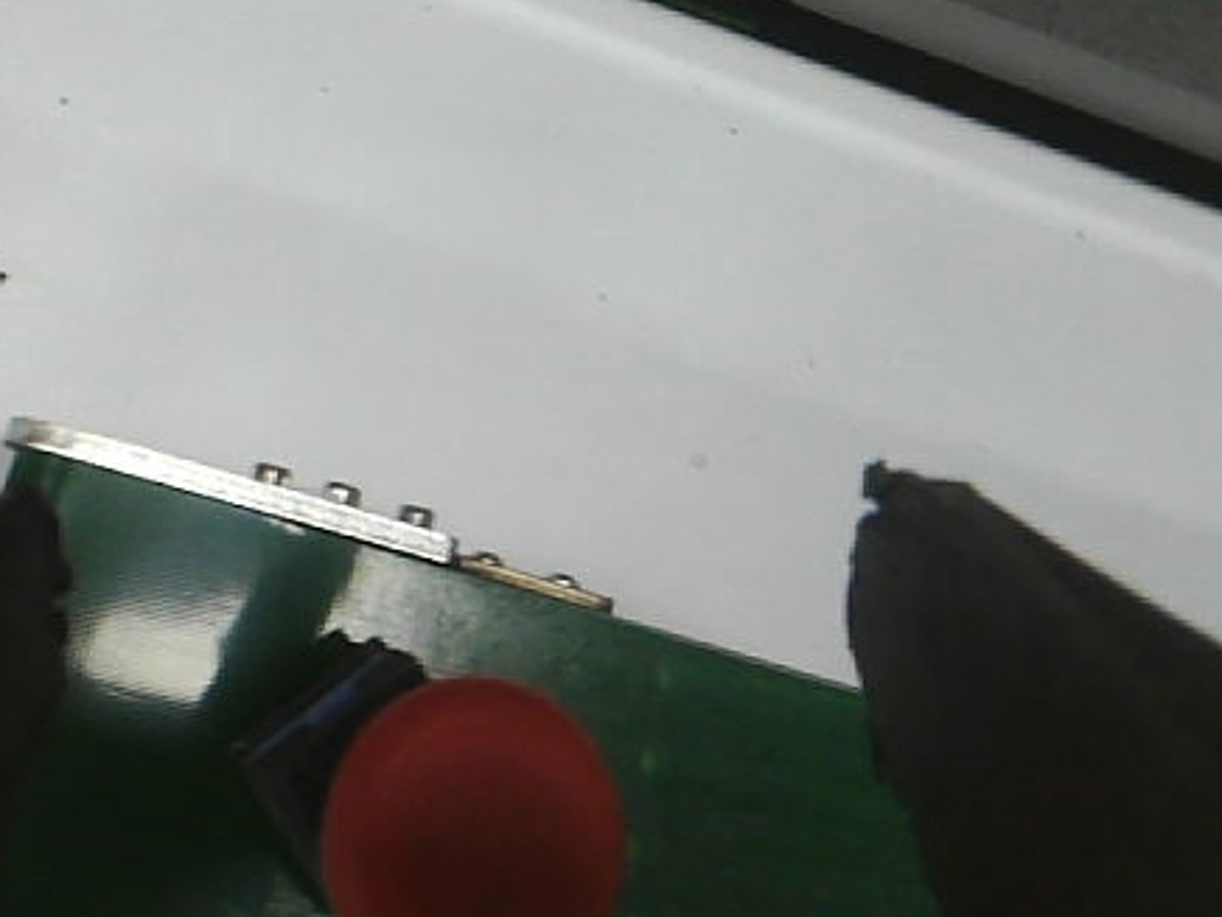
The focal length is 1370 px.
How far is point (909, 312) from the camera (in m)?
0.370
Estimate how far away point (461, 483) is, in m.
0.323
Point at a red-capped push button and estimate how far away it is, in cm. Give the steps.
Location: (475, 809)
Edge pixels: (323, 835), (623, 835)
Apparent size = 623 − 323 = 300 px
True size ≈ 4.0 cm
Distance = focal length × true size ÷ apparent size = 1370 × 4.0 ÷ 300 = 18.3 cm
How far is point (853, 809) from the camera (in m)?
0.261
